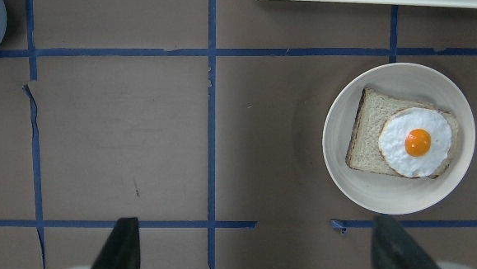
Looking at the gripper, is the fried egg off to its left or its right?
right
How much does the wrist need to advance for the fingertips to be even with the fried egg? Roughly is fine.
13 in
